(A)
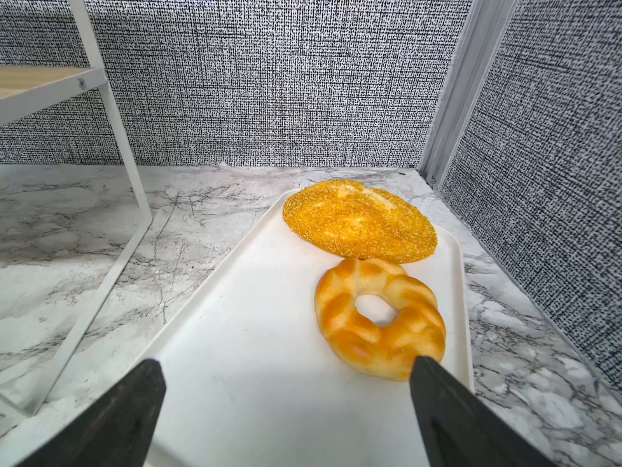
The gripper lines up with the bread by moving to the right.
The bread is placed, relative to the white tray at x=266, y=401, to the right in this shot.
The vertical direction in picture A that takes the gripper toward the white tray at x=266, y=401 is down.
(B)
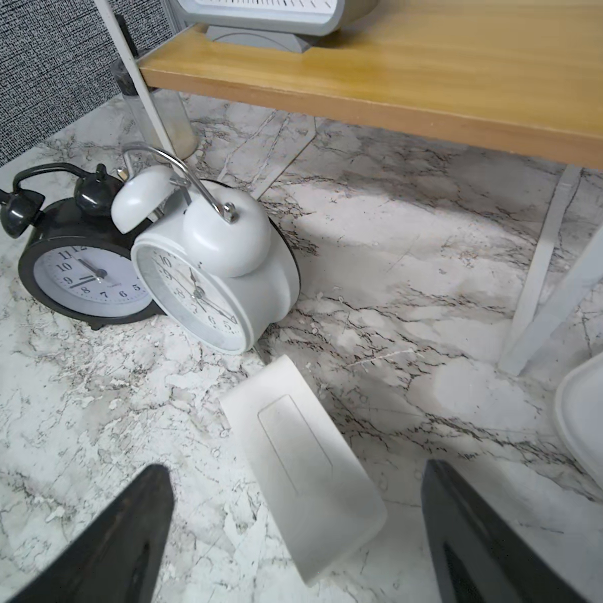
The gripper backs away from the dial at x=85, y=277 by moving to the right.
